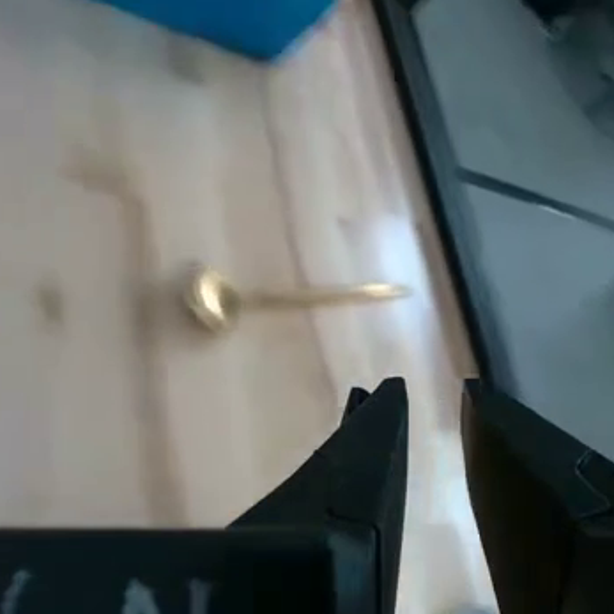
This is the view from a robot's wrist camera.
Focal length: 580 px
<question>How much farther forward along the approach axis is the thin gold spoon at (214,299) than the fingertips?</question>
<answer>Measured along the approach axis, the fingertips are short of the thin gold spoon at (214,299) by 7.6 in.</answer>
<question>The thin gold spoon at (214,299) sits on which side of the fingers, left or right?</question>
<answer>The thin gold spoon at (214,299) is positioned to the gripper's left.</answer>
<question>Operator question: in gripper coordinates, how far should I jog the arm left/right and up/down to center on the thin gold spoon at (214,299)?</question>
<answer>The in-plane displacement from the gripper axis to the thin gold spoon at (214,299) amounts to 4.1 in to the left and 1.9 in down.</answer>
